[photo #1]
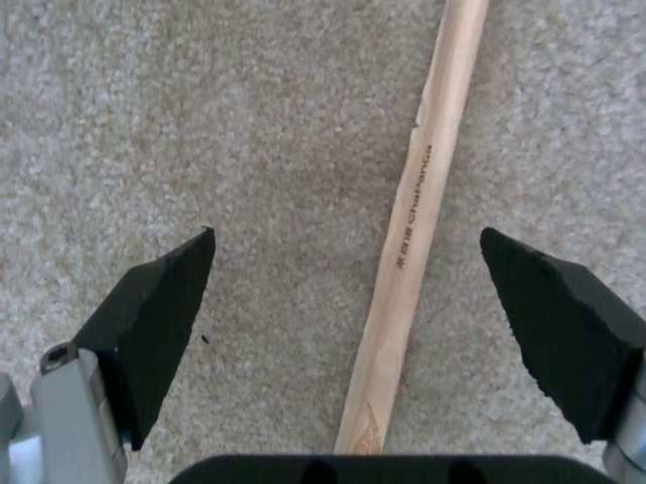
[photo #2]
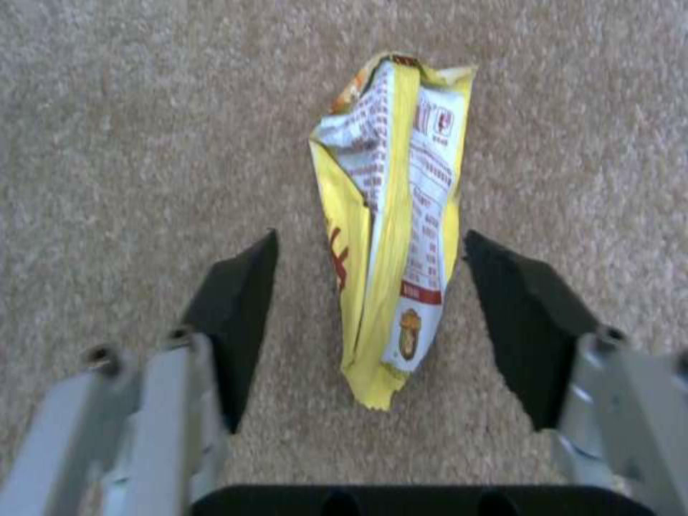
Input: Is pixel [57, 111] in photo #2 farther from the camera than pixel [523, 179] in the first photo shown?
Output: Yep.
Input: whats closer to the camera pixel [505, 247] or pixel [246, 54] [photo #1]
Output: Pixel [505, 247].
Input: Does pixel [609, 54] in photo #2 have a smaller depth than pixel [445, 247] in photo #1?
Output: Nope.
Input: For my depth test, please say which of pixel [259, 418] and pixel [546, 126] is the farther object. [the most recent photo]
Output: Pixel [546, 126].
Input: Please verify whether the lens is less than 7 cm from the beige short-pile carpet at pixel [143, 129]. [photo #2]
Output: Nope.
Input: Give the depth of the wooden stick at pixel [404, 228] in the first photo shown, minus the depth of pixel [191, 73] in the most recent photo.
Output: -3.3 cm.
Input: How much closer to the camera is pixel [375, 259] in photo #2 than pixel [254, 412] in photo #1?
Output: 2.4 cm.
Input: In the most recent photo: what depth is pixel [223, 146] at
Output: 15.8 cm.
